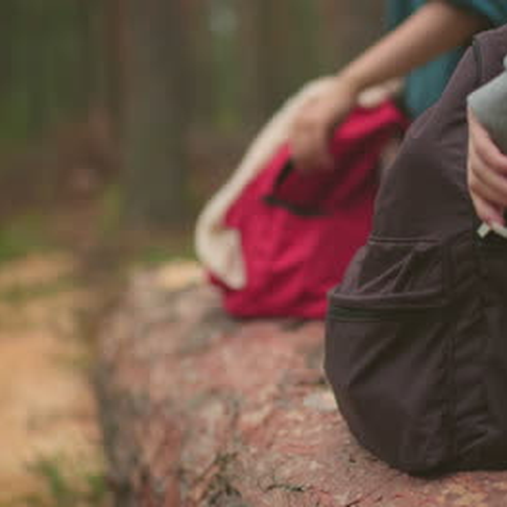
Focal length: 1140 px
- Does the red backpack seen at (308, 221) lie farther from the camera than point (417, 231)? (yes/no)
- yes
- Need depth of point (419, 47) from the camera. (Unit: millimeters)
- I'd say 1298 millimeters.
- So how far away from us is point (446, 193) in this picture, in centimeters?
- It's roughly 96.0 centimeters from the lens.
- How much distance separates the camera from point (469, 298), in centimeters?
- Close to 96.5 centimeters.
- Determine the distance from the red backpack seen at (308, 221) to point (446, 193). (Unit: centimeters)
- About 59.1 centimeters apart.
